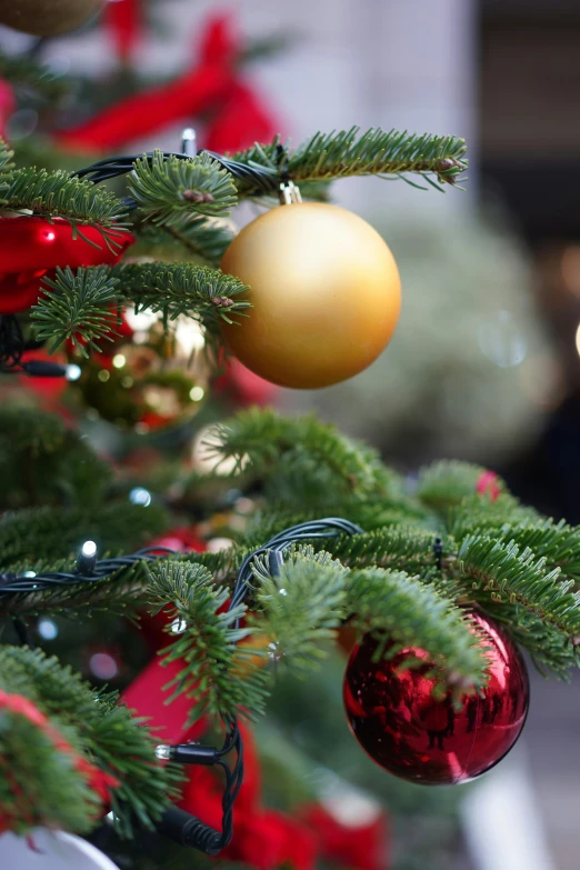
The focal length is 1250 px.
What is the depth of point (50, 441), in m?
0.699
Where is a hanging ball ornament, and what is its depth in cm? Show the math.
Pixel: (312, 295)
Opposite edges: (308, 388), (315, 203)
Span in pixels = √((315 - 308)² + (388 - 203)²) = 185 px
Physical span ≈ 8.1 cm
Depth = focal length × physical span / span in pixels = 1250 × 8.1 / 185 = 54.7 cm
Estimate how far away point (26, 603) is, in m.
0.553
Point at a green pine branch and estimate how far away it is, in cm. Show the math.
Pixel: (361, 158)
Opposite edges: (235, 158), (463, 153)
Span in pixels = √((463 - 235)² + (158 - 153)²) = 228 px
Physical span ≈ 10.1 cm
Depth = focal length × physical span / span in pixels = 1250 × 10.1 / 228 = 55.4 cm
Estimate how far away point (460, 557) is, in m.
0.549
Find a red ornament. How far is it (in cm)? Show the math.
Pixel: (436, 722)
Opposite edges: (347, 716), (527, 707)
Span in pixels = √((527 - 347)² + (716 - 707)²) = 180 px
Physical span ≈ 7.8 cm
Depth = focal length × physical span / span in pixels = 1250 × 7.8 / 180 = 54.2 cm
